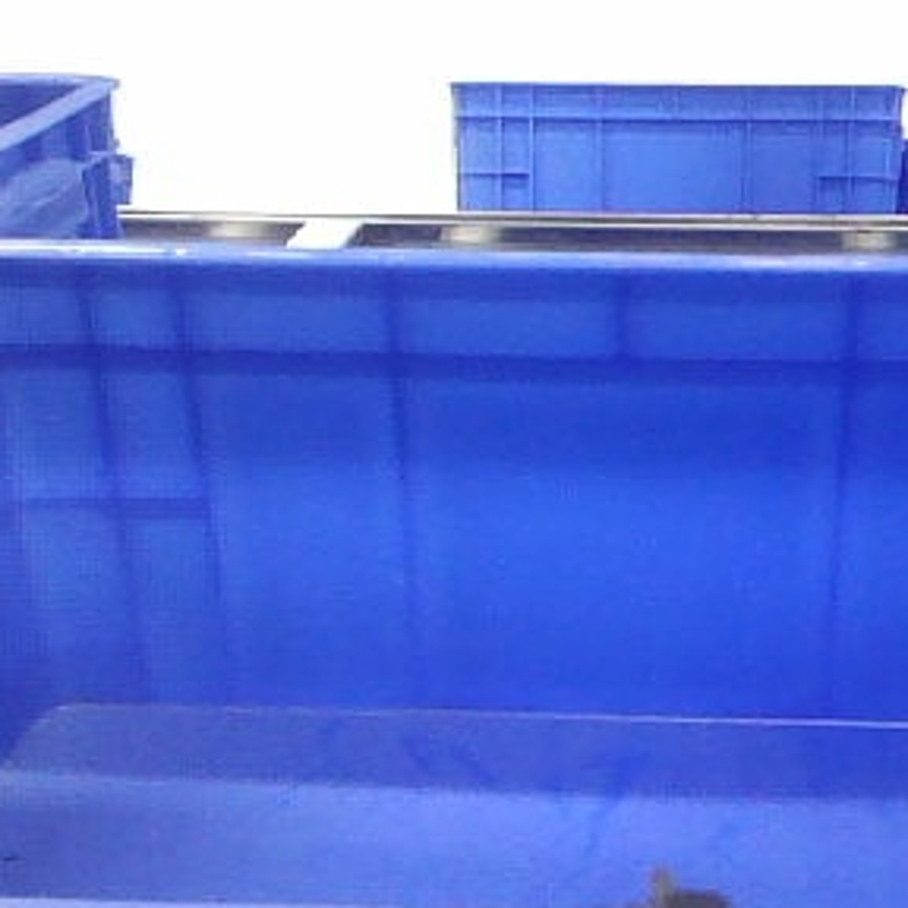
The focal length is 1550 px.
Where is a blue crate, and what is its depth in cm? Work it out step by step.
Location: (717, 149)
Endpoints: (458, 147), (899, 150)
Size in the image = √((899 - 458)² + (150 - 147)²) = 441 px
Physical size ≈ 42.3 cm
Distance from the camera = focal length × physical size / size in the image = 1550 × 42.3 / 441 = 148.7 cm
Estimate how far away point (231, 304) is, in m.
0.471
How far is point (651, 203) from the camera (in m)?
1.511
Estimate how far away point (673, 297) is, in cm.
46.5
